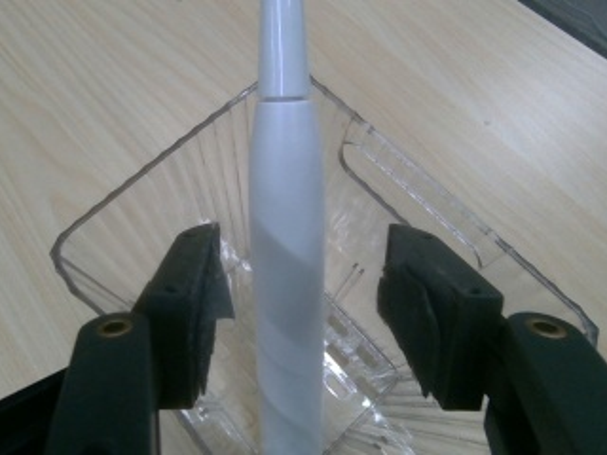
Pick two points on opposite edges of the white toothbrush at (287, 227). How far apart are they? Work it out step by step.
True size ≈ 2.1 cm
Edge pixels: (251, 227), (323, 227)
Apparent size = 323 − 251 = 72 px
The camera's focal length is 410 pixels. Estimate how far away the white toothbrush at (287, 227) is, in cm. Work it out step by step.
Depth = focal length × true size / apparent size = 410 × 2.1 / 72 = 12.0 cm
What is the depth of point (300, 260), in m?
0.117
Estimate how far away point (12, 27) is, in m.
0.286
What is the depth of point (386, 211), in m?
0.135
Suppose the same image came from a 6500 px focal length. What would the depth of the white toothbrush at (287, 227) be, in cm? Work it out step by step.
Depth = focal length × true size / apparent size = 6500 × 2.1 / 72 = 189.6 cm
